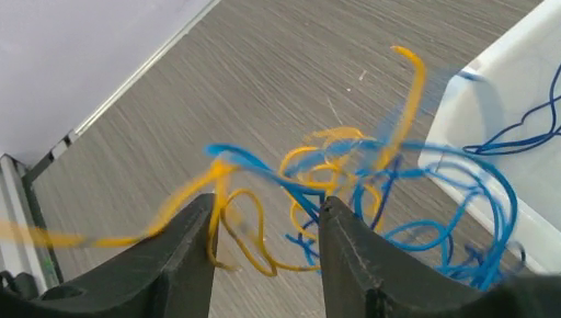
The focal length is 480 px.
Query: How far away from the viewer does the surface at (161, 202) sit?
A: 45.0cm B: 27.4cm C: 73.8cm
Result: A
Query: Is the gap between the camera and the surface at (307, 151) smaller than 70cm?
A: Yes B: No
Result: A
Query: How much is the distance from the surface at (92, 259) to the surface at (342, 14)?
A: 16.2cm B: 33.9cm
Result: B
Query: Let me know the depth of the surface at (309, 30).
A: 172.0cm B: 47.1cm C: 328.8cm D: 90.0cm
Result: B
